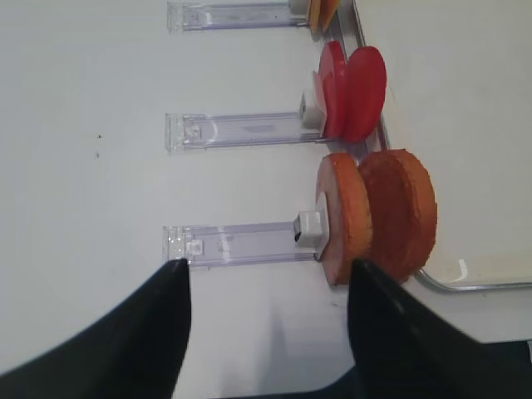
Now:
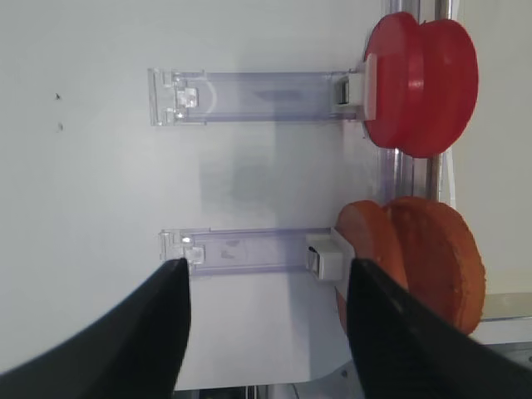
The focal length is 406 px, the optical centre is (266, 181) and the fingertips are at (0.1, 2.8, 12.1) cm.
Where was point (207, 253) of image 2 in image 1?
[205, 247]
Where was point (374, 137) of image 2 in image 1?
[326, 131]
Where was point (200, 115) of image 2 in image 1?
[202, 143]
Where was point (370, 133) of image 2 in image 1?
[325, 131]
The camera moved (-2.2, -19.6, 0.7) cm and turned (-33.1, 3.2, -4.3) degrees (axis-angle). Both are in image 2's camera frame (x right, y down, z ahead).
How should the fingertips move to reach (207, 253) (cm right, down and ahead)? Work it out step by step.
Match in image 1: (205, 247)
Lens distortion: small
With the camera's turn undone = (205, 247) rotated by (33.1, -3.2, 4.3) degrees = (179, -6)
Disparity in y = -6 - 253 = -259 px
Pixels from centre = -6 - 181 = -187 px
Depth = (focal length * move down - pixels from centre * move ahead) / disparity = (406 * (-19.6) - (-187) * 0.7) / (-259) = (-7957.6 - (-130.9)) / (-259) = -7826.7 / (-259) = 30.2 cm
Right of the camera = (x - centre x) * depth / focal length = (207 - 266) * 30.2 / 406 = -4.4 cm
Down from the camera = (y - centre y) * depth / focal length = (253 - 181) * 30.2 / 406 = 5.4 cm
Offset = (right, down, depth) - fingertips = (-4.4, 5.4, 30.2) - (0.1, 2.8, 12.1) = (-4.5, 2.6, 18.1) cm
Between the fingers? no
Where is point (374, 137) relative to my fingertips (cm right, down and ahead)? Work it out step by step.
Match in image 1: (326, 131)
Lens distortion: small
With the camera's turn undone = (326, 131) rotated by (33.1, -3.2, 4.3) degrees = (332, -153)
Disparity in y = -153 - 137 = -290 px
Pixels from centre = -153 - 181 = -334 px
Depth = (focal length * move down - pixels from centre * move ahead) / disparity = (406 * (-19.6) - (-334) * 0.7) / (-290) = (-7957.6 - (-233.8)) / (-290) = -7723.8 / (-290) = 26.6 cm
Right of the camera = (x - centre x) * depth / focal length = (374 - 266) * 26.6 / 406 = 7.1 cm
Down from the camera = (y - centre y) * depth / focal length = (137 - 181) * 26.6 / 406 = -2.9 cm
Offset = (right, down, depth) - fingertips = (7.1, -2.9, 26.6) - (0.1, 2.8, 12.1) = (7.0, -5.7, 14.5) cm
Between the fingers? no
